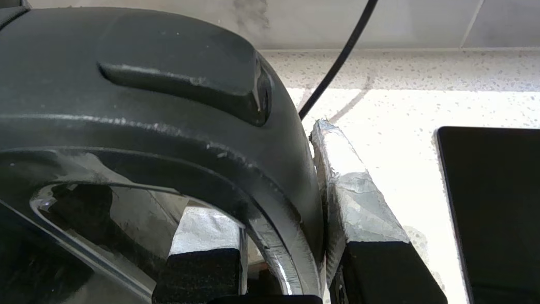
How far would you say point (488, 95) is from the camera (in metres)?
0.390

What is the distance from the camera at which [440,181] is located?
328 millimetres

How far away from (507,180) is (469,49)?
0.551ft

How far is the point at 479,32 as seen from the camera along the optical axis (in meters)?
0.381

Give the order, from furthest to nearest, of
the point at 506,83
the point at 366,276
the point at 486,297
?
the point at 506,83 → the point at 486,297 → the point at 366,276

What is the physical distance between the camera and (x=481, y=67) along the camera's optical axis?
1.313 feet

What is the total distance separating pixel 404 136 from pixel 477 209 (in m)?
0.098

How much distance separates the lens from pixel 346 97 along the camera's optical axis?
0.405 m

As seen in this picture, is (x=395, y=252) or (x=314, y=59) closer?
(x=395, y=252)

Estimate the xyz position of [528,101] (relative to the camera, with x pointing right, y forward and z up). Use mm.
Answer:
(277, 377, 55)

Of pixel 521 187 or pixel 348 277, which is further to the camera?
pixel 521 187

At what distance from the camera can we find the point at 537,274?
26.9 cm

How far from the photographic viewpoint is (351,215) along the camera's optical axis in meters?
0.091

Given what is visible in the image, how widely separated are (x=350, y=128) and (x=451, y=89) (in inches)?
5.29

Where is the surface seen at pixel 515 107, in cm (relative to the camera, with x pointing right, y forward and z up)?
(26.3, 37.4, 4.8)

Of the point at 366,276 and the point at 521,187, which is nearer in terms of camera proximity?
the point at 366,276

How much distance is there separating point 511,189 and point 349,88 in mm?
192

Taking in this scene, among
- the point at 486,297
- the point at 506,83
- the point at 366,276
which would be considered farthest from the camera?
the point at 506,83

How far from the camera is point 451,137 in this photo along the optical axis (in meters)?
0.352

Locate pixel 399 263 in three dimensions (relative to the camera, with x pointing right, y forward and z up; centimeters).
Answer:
(3.0, 8.0, -2.6)

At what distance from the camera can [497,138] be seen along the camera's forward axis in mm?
345

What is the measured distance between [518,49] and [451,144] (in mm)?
129

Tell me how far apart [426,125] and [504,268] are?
0.156 m
